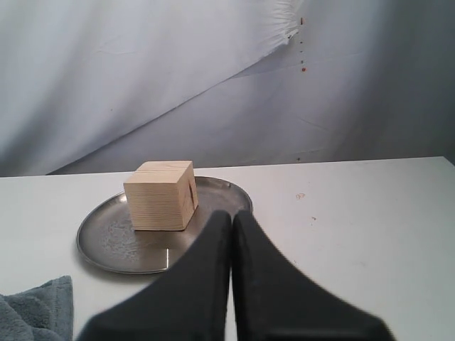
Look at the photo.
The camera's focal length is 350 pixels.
(1) What's the grasp width for the wooden cube (cm)?
Solution: 11 cm
(2) distance from camera to the plate (cm)?
Solution: 51 cm
(3) Which one is less deep in the scene, the towel or the wooden cube?
Solution: the towel
(4) What distance separates the wooden cube seen at (161, 195) from the towel seen at (35, 312) (cm)?
Solution: 20 cm
